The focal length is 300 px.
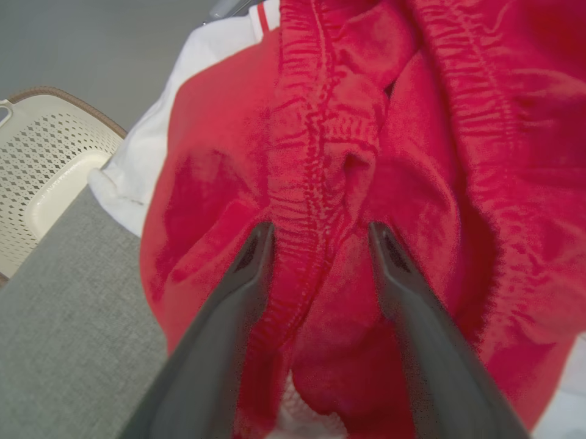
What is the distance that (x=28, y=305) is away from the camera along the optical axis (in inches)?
6.89

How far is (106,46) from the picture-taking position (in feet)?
2.695

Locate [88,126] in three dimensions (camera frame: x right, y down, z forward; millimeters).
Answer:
(-359, -165, 561)

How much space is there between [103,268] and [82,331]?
32 mm

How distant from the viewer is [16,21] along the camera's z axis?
961mm

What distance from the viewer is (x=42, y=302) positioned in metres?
0.173

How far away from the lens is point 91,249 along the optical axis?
0.177m

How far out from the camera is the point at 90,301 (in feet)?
0.540

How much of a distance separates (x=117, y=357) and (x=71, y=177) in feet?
1.874

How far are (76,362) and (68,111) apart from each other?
0.543 meters

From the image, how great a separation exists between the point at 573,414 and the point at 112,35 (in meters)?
1.102

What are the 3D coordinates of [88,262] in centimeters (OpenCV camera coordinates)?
(-11.0, 2.3, 17.4)

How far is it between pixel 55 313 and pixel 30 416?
0.157 ft

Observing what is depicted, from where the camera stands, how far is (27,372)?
0.525ft

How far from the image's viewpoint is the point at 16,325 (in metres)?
0.172

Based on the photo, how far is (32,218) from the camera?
571mm

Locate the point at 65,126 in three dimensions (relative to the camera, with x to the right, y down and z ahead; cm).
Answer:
(-39.9, -16.4, 55.9)

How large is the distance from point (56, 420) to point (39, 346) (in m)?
0.038
